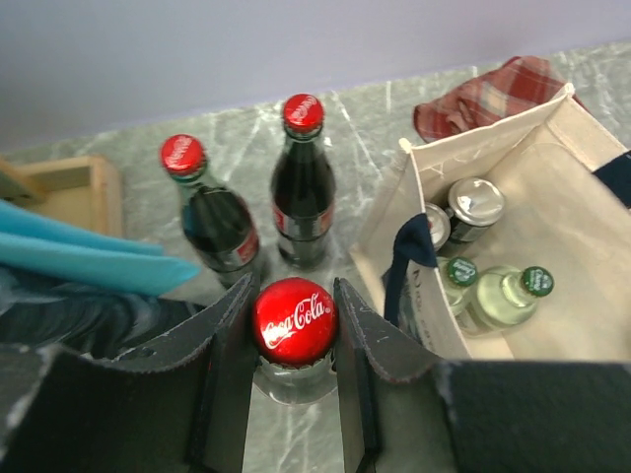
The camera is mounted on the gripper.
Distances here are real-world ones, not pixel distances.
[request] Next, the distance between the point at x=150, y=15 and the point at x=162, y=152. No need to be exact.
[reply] Roughly 29 centimetres in a straight line.
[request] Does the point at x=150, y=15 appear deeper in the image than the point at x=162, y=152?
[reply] yes
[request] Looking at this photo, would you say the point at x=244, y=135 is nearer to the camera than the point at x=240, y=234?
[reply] no
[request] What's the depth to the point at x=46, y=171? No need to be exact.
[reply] About 48 centimetres from the camera.
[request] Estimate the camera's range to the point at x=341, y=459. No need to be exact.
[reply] Somewhere near 3 centimetres.
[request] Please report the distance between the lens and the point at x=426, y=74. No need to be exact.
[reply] 62 centimetres, roughly.
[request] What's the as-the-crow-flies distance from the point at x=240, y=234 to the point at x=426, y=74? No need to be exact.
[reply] I get 47 centimetres.
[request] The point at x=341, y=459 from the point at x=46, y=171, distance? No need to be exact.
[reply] They're about 58 centimetres apart.
